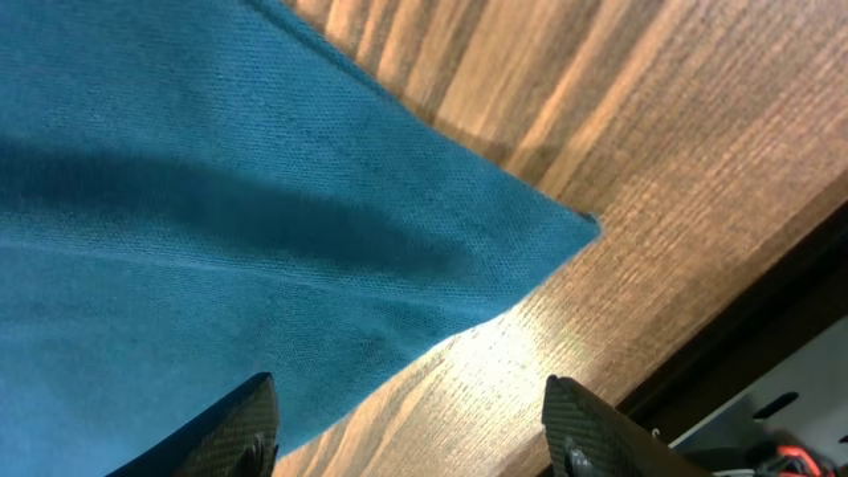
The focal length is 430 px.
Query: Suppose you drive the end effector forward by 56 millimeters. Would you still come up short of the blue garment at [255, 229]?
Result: No
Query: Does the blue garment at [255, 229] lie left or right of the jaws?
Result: Left
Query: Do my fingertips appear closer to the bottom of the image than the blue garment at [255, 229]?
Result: Yes
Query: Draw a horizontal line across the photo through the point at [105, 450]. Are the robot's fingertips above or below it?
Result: Above
